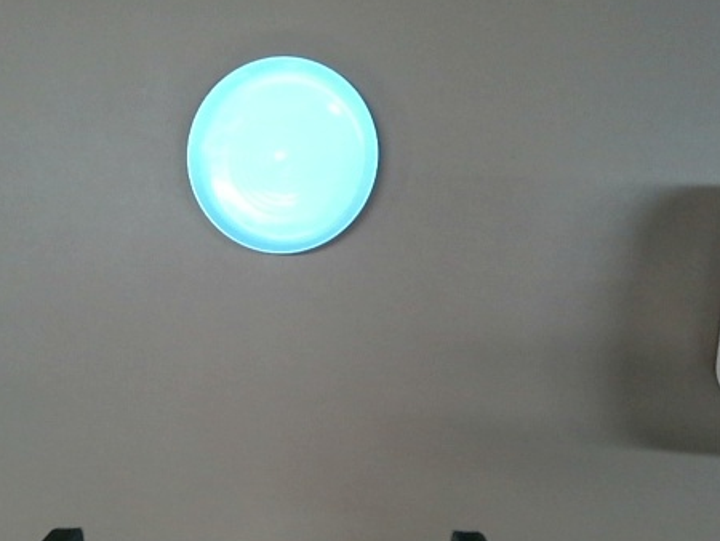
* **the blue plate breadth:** 7.4 in.
